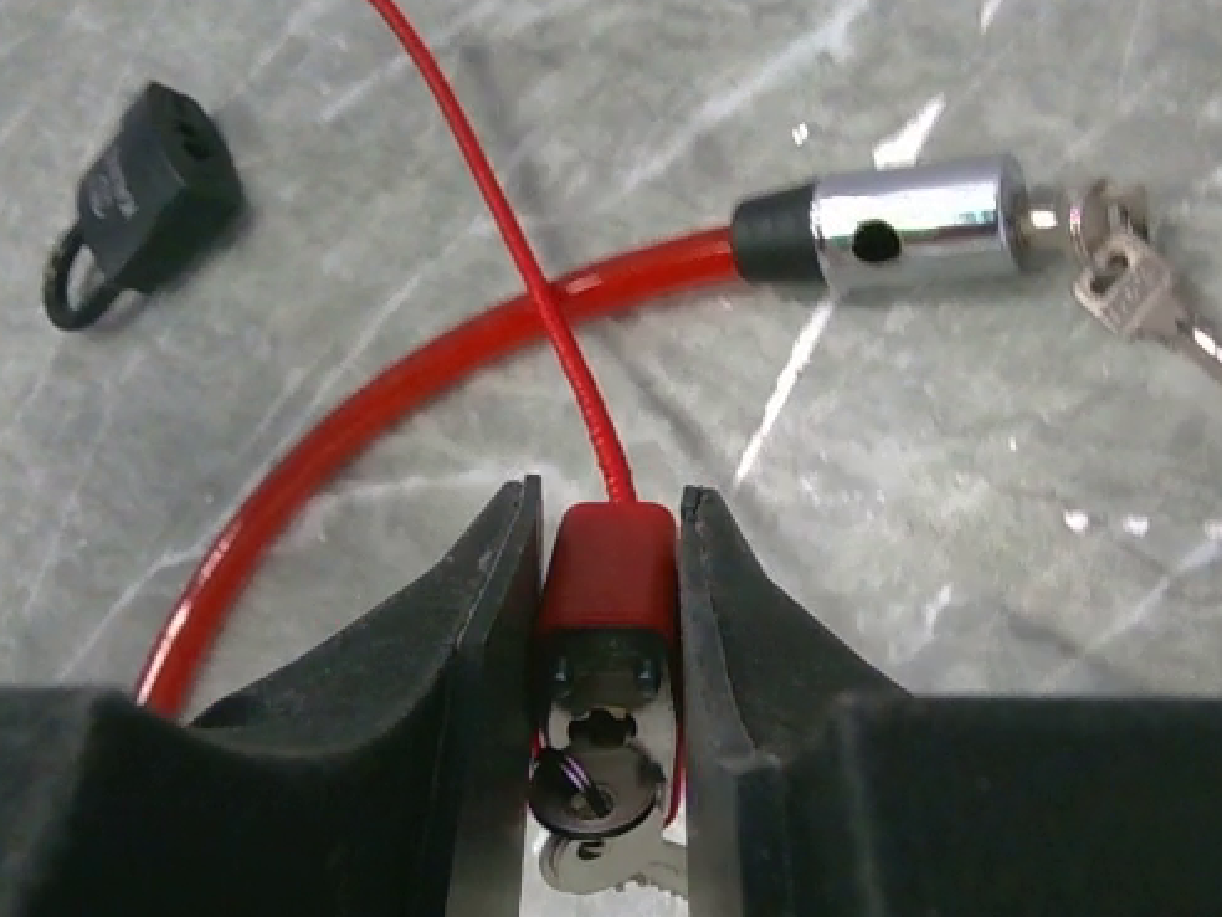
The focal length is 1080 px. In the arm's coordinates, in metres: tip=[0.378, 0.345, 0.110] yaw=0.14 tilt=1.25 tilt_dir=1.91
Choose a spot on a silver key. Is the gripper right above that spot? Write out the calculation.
Silver key: pixel (1123, 287)
Spot straight below the gripper: (616, 510)
Offset right in the picture ≈ 0.060 m
Offset up in the picture ≈ 0.053 m
Picture right, in the arm's axes = (cos(yaw), sin(yaw)) = (cos(0.14), sin(0.14)) = (0.990, 0.140)
Picture up, in the arm's axes = (-sin(yaw), cos(yaw)) = (-0.140, 0.990)
Move = offset right · picture right + offset up · picture up = 0.060 · (0.990, 0.140) + 0.053 · (-0.140, 0.990) = (0.052, 0.061) m
Goal = tip + move = (0.378, 0.345) + (0.052, 0.061) = (0.430, 0.406) m
Length of the move = √(0.052² + 0.061²) = 0.080 m
Lined up (within 0.02 m)? 0.080 ≥ 0.02, so no
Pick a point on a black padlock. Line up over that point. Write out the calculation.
Black padlock: pixel (160, 195)
Spot straight below the gripper: (616, 510)
Offset right in the picture ≈ -0.212 m
Offset up in the picture ≈ 0.133 m
Picture right, in the arm's axes = (cos(yaw), sin(yaw)) = (cos(0.14), sin(0.14)) = (0.990, 0.140)
Picture up, in the arm's axes = (-sin(yaw), cos(yaw)) = (-0.140, 0.990)
Move = offset right · picture right + offset up · picture up = -0.212 · (0.990, 0.140) + 0.133 · (-0.140, 0.990) = (-0.228, 0.102) m
Goal = tip + move = (0.378, 0.345) + (-0.228, 0.102) = (0.150, 0.447) m
Length of the move = √((-0.228)² + 0.102²) = 0.250 m
Lined up already (within 0.02 m)? 0.250 ≥ 0.02, so no
